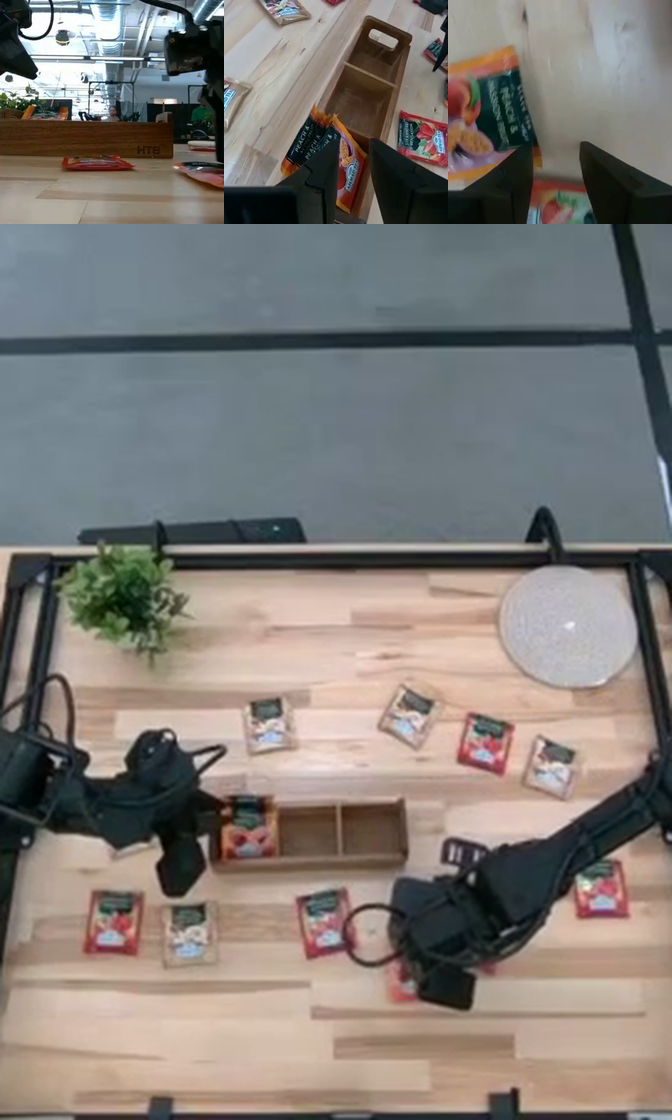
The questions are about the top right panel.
depth at the surface at (523, 168) (centimeters) ... 7.5
estimated 3D distance, the peach sachet at (465, 119) to the surface at (542, 29) (centimeters) ... 6.3
estimated depth of the peach sachet at (465, 119) (centimeters) ... 10.6
depth reading for the surface at (509, 123) (centimeters) ... 10.8
depth reading for the surface at (576, 212) (centimeters) ... 11.7
the surface at (463, 135) z-depth (centimeters) ... 10.7
